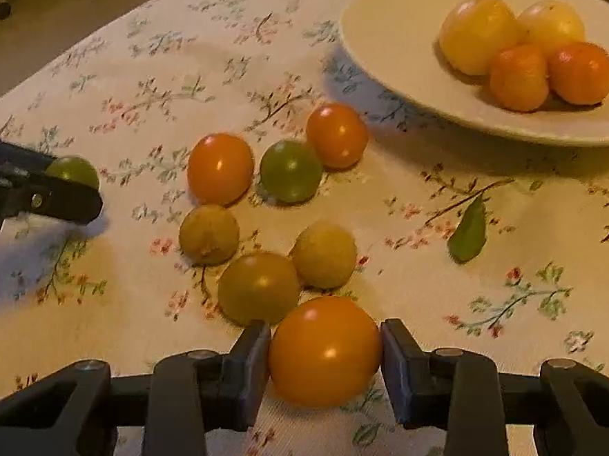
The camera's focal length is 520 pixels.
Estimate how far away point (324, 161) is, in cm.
25.3
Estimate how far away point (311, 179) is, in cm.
23.6
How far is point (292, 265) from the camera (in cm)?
19.7
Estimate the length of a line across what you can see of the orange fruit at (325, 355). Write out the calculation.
Real size ≈ 3.1 cm
Endpoints: (325, 296), (325, 408)
Apparent size = 408 - 296 = 112 px
